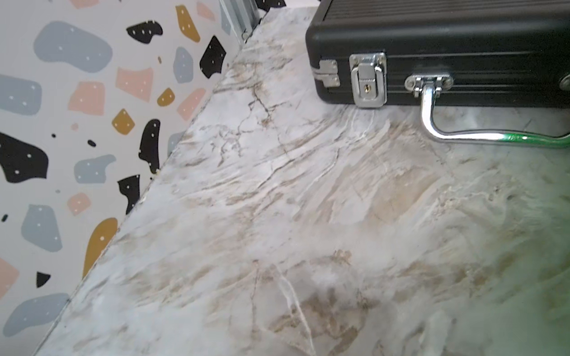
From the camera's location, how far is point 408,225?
0.626 ft

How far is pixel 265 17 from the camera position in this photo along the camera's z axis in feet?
1.421

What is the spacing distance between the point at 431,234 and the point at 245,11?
15.34 inches

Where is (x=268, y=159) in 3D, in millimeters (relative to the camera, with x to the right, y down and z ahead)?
(-12, -13, 270)

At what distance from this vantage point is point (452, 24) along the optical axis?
19.9 cm

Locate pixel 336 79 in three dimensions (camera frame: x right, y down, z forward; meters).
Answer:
(0.045, -0.076, 0.260)

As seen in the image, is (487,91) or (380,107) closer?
(487,91)

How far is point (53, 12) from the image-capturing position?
0.987 feet

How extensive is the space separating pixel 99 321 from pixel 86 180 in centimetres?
14.6

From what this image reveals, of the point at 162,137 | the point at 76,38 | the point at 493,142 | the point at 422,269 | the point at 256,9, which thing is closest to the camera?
the point at 422,269

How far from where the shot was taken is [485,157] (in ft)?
0.662

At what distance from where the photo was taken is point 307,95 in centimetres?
31.0

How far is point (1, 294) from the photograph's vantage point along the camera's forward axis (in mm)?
270

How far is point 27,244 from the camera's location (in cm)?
28.5

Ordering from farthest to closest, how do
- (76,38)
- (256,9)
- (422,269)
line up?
(256,9), (76,38), (422,269)

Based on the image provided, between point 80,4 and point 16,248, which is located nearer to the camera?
point 16,248

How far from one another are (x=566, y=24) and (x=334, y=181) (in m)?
0.173

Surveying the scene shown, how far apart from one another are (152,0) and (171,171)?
0.624 feet

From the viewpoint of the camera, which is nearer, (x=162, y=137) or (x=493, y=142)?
(x=493, y=142)

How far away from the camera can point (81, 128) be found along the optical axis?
319 mm

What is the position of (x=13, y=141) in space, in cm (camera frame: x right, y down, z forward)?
(-20.6, -2.4, 27.9)

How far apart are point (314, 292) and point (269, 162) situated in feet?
0.391

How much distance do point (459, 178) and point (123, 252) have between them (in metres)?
0.259
